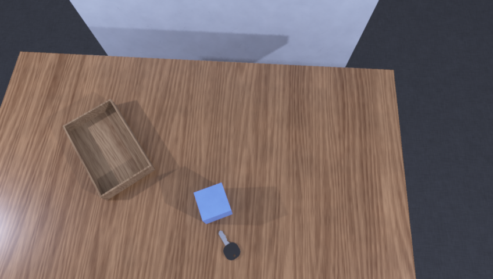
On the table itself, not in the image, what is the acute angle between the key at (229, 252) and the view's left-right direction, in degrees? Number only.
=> 58
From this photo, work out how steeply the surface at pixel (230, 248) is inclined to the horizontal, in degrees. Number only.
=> 0
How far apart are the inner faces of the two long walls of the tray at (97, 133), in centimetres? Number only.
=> 8.8
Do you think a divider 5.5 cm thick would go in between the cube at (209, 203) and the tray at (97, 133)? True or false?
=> True.
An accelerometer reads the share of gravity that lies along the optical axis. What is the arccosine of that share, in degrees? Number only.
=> 20
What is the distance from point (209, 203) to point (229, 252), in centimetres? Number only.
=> 8.8
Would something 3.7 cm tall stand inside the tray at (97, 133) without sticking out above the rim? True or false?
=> False.
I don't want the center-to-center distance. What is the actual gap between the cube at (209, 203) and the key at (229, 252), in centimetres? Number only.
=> 1.8
